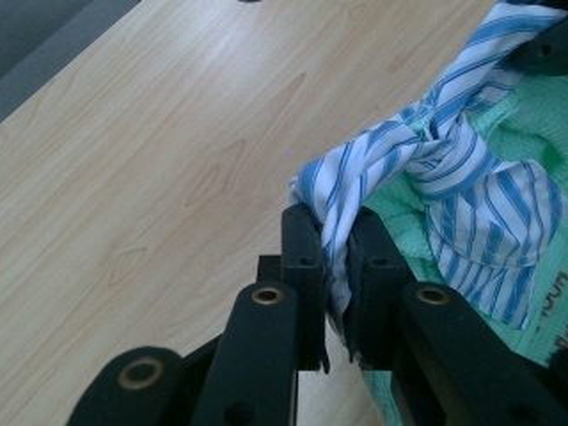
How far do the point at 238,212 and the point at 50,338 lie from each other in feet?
0.454

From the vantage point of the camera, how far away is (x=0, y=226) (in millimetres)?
275

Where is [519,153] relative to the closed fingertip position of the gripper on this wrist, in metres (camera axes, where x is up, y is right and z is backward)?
(0.020, 0.061, -0.005)

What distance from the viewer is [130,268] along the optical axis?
246 mm

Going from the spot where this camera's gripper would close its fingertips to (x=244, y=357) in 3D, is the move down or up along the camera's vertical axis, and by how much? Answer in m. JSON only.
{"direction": "down", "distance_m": 0.019}

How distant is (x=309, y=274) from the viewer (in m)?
0.076

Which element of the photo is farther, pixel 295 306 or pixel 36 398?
pixel 36 398

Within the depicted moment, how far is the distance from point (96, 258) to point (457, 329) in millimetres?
244

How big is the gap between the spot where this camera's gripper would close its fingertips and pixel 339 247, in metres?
0.024

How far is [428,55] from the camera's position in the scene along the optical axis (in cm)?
27.8

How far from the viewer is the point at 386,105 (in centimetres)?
26.6

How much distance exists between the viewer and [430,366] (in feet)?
0.189

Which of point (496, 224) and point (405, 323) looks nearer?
point (405, 323)

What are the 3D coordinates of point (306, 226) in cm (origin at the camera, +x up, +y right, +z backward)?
(-0.3, 0.5, -9.1)

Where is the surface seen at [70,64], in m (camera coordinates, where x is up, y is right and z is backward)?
(0.128, -0.184, -0.331)

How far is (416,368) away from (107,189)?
0.257 m

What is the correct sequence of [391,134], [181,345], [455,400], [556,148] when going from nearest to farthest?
1. [455,400]
2. [391,134]
3. [556,148]
4. [181,345]

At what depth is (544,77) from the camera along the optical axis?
10.7 cm

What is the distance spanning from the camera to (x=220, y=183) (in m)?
0.261

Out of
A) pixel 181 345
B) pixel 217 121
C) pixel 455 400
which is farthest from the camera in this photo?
pixel 217 121

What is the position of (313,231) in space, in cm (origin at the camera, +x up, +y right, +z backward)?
(-0.4, 0.7, -8.9)

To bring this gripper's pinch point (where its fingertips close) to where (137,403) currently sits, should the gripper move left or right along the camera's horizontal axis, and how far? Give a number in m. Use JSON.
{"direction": "left", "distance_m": 0.030}

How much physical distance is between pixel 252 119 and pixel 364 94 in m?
0.082

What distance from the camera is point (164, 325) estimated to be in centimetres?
22.7

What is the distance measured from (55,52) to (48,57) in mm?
26

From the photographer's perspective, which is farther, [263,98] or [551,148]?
[263,98]

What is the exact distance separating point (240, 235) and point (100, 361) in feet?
0.361
